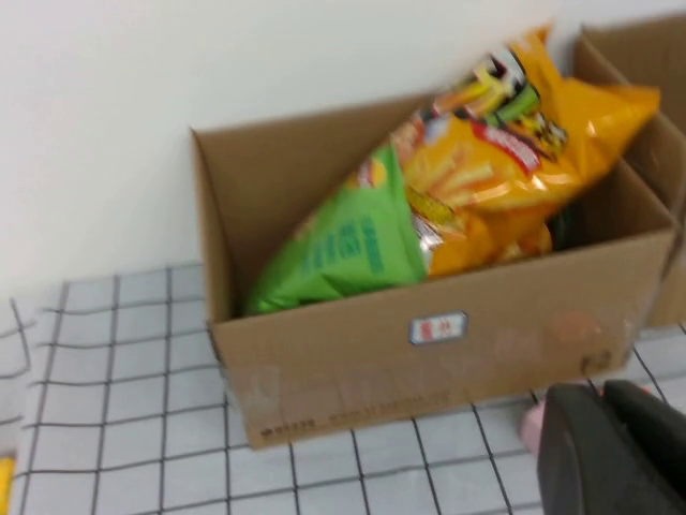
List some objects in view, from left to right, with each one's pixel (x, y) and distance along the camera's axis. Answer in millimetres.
green snack bag: [362, 238]; 427 mm
brown cardboard box: [442, 344]; 441 mm
yellow object: [501, 151]; 473 mm
pink object: [531, 430]; 470 mm
brown cardboard box: [653, 53]; 563 mm

